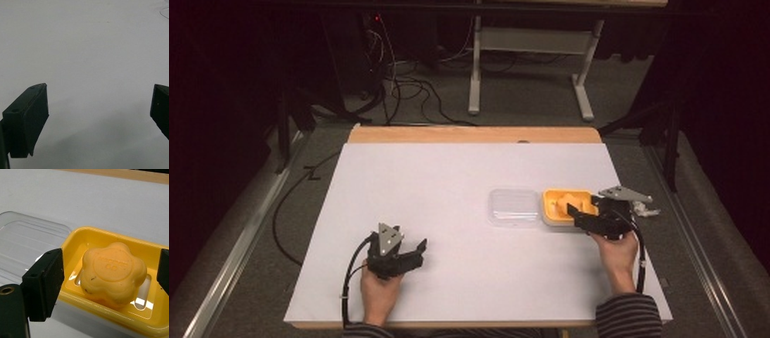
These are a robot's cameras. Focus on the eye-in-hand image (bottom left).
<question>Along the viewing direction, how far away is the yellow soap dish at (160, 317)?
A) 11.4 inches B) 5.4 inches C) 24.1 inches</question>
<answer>B</answer>
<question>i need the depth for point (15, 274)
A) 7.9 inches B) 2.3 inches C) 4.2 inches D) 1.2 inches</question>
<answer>A</answer>
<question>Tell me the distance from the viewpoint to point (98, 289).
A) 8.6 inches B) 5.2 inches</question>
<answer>B</answer>
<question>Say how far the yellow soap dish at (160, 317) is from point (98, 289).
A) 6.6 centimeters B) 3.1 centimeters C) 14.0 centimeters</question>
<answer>A</answer>
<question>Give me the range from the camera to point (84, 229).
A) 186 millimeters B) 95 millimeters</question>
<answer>A</answer>
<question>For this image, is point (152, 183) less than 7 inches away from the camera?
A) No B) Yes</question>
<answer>A</answer>
